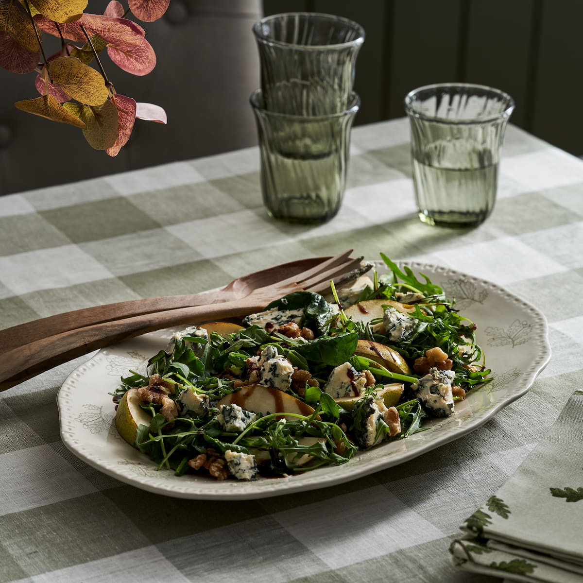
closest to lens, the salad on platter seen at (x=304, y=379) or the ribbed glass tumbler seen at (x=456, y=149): salad on platter
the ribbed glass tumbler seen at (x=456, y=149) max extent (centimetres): 12.2
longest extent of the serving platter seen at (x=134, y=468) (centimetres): 30.7
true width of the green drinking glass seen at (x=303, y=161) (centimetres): 9.2
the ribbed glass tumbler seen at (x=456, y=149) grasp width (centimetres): 7.7
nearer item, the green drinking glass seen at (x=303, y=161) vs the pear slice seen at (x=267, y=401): pear slice
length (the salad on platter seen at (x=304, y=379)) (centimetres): 22.7
